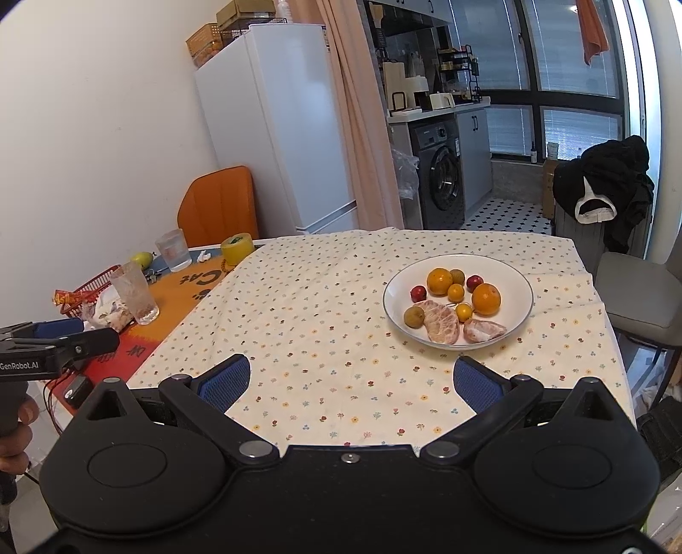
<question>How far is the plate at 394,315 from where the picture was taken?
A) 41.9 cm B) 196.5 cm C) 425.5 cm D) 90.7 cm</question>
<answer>A</answer>
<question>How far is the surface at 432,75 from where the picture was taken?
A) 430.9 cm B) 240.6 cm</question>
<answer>B</answer>
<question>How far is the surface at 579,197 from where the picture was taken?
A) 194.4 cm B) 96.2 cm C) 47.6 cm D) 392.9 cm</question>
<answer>B</answer>
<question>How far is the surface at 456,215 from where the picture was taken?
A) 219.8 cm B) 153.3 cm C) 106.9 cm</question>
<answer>A</answer>
